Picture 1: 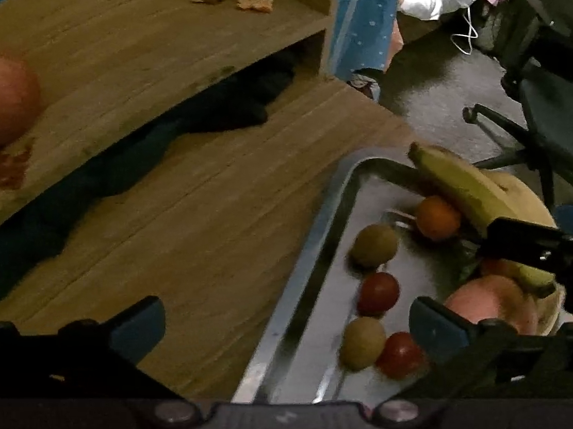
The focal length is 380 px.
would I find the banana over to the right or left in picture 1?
right

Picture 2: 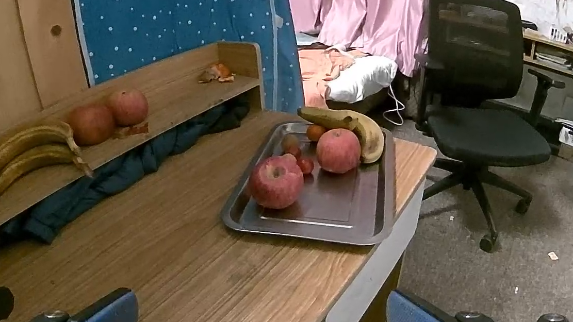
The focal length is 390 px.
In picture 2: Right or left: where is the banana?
left

